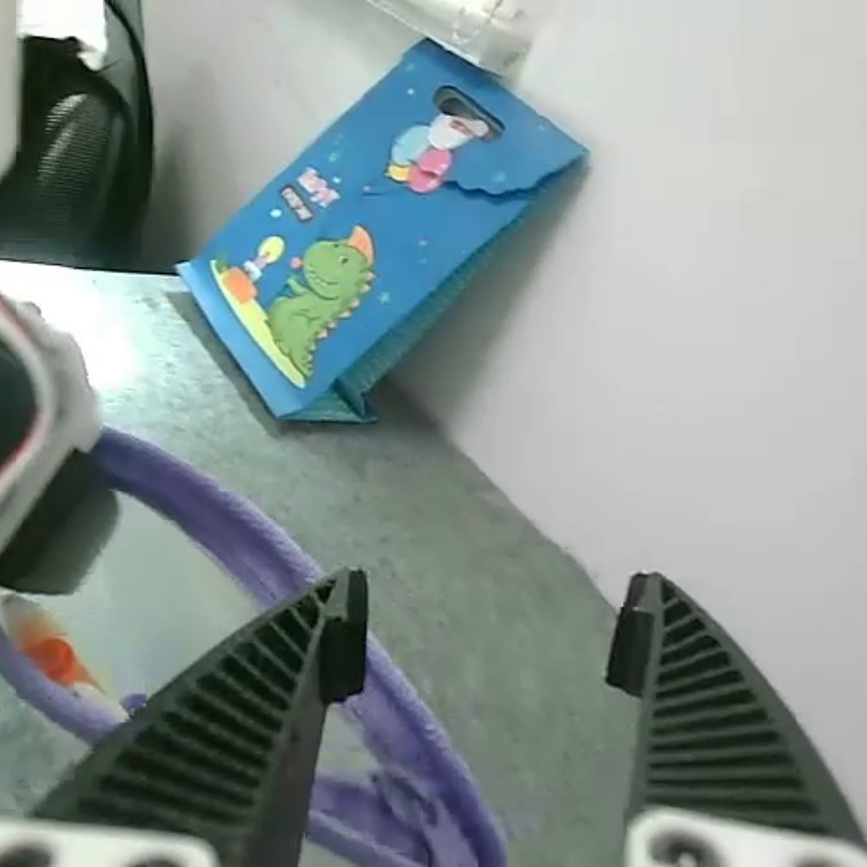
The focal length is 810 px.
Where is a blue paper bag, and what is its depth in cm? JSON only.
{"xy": [385, 233], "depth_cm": 52.9}
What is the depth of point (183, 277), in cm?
58.3
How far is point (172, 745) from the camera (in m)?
0.085
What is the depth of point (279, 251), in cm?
56.0
